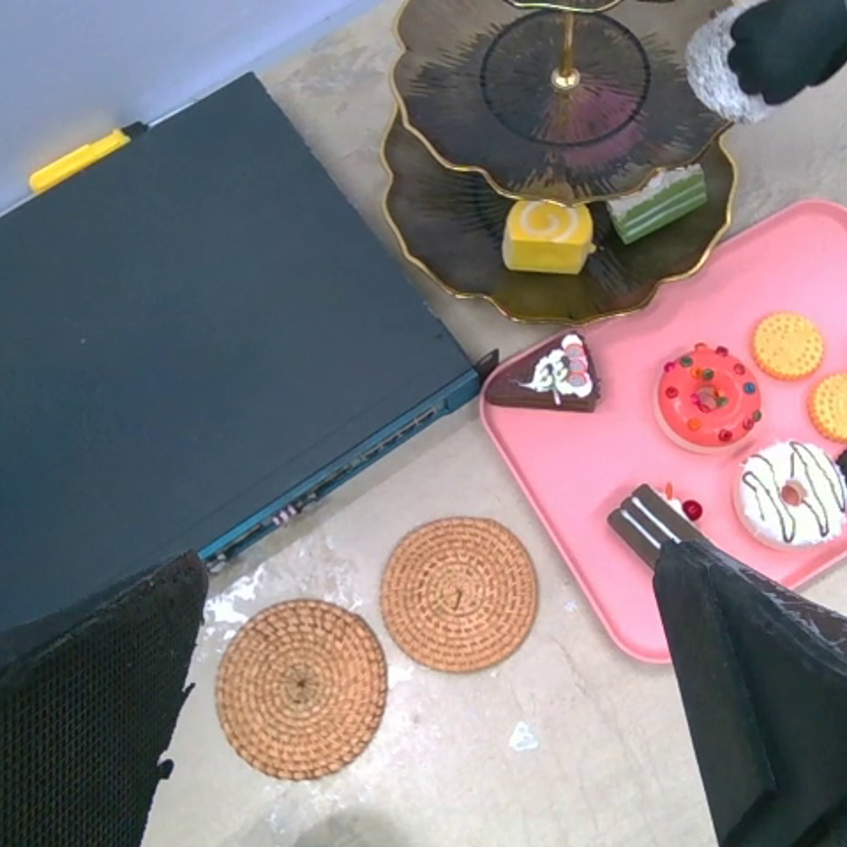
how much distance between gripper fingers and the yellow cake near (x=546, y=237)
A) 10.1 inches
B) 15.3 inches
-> B
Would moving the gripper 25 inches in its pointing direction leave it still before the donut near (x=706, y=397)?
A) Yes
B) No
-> B
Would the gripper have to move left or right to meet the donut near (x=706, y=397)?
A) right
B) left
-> A
